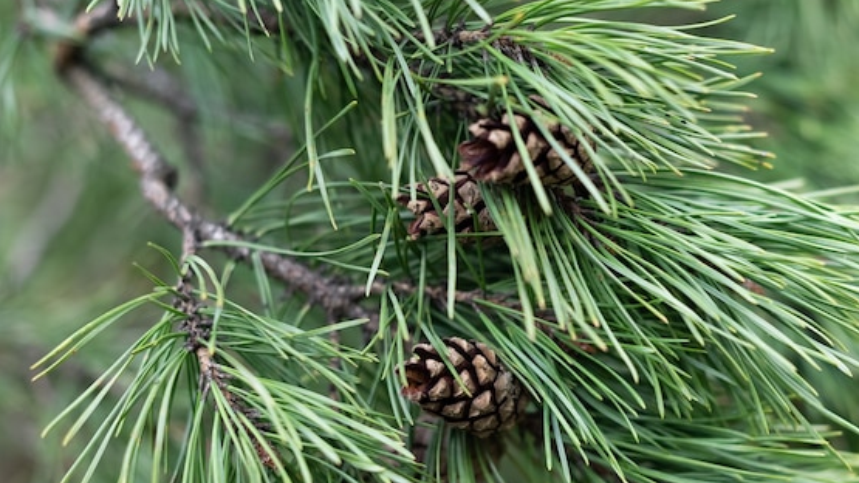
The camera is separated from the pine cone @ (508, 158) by 16.8 in.
